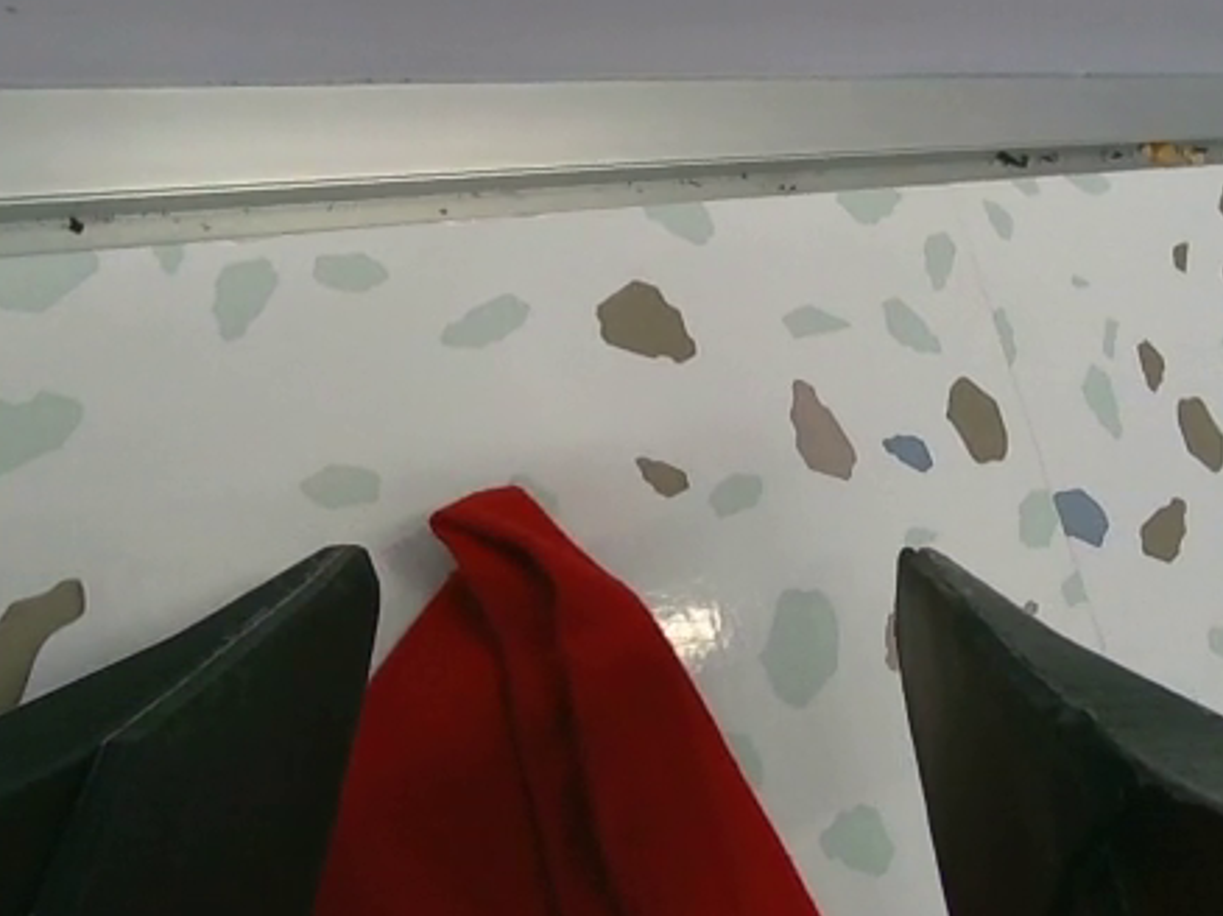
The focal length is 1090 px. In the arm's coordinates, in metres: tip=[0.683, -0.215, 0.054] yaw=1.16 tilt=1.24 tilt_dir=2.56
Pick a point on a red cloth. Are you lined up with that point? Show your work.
Red cloth: at (557, 869)
Spot straight below the gripper: (573, 594)
Error right in the image ≈ 0.001 m
Error up in the image ≈ -0.040 m
Image right, in the arm's axes = (cos(yaw), sin(yaw)) = (cos(1.16), sin(1.16)) = (0.399, 0.917)
Image up, in the arm's axes = (-sin(yaw), cos(yaw)) = (-0.917, 0.399)
Move = error right × image right + error up × image up = 0.001 × (0.399, 0.917) + (-0.040) × (-0.917, 0.399) = (0.037, -0.015) m
Target = tip + move = (0.683, -0.215) + (0.037, -0.015) = (0.720, -0.230) m
Length of the move = √(0.037² + (-0.015)²) = 0.040 m
Lined up (within 0.02 m)? 0.040 ≥ 0.02, so no
